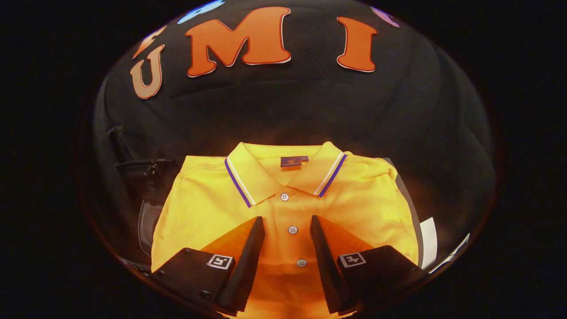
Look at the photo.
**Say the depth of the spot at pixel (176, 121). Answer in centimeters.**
53.0 centimeters

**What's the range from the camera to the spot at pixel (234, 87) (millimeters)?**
449 millimeters

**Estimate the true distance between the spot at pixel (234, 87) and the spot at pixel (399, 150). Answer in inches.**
38.8 inches

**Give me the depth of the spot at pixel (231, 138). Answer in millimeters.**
650 millimeters

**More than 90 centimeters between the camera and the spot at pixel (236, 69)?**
nope

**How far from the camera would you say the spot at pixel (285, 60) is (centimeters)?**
37.4 centimeters

